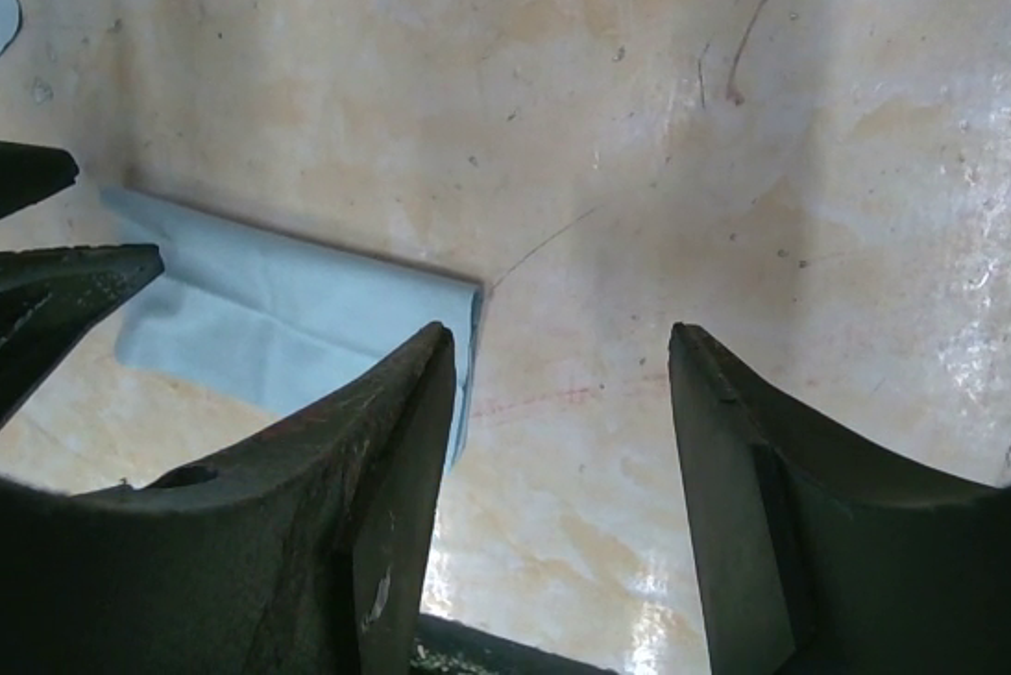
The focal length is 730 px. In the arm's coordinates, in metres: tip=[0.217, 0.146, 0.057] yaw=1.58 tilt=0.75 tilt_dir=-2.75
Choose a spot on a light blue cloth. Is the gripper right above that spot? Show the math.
Light blue cloth: pixel (265, 319)
Where the gripper would land: (626, 280)
Error right in the picture ≈ -0.121 m
Error up in the picture ≈ -0.023 m
Picture right, in the arm's axes = (cos(yaw), sin(yaw)) = (cos(1.58), sin(1.58)) = (-0.009, 1.000)
Picture up, in the arm's axes = (-sin(yaw), cos(yaw)) = (-1.000, -0.009)
Move = error right * picture right + error up * picture up = -0.121 * (-0.009, 1.000) + (-0.023) * (-1.000, -0.009) = (0.024, -0.121) m
New position = tip + move = (0.217, 0.146) + (0.024, -0.121) = (0.241, 0.025) m
Length of the move = sqrt(0.024^2 + (-0.121)^2) = 0.123 m
Lined up (within 0.02 m)? 0.123 >= 0.02, so no
